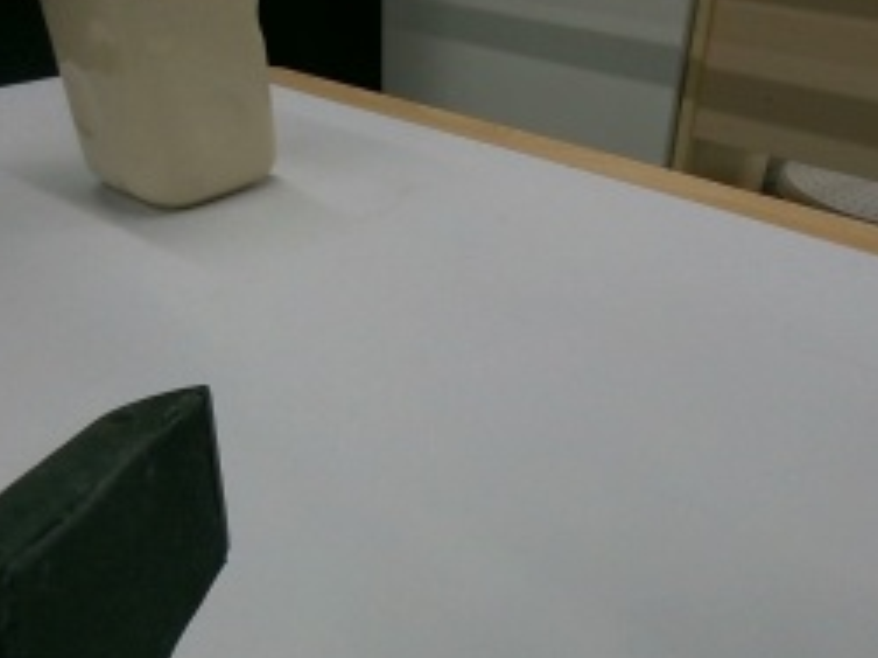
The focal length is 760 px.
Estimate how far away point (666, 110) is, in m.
1.470
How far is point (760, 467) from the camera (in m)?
0.240
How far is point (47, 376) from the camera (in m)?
0.265
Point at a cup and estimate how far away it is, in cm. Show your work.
Location: (166, 68)
Edge pixels: (67, 90), (268, 61)
Apparent size = sqrt((268 - 67)^2 + (90 - 61)^2) = 203 px
Actual size: about 9.7 cm
Depth = focal length * actual size / apparent size = 760 * 9.7 / 203 = 36.3 cm
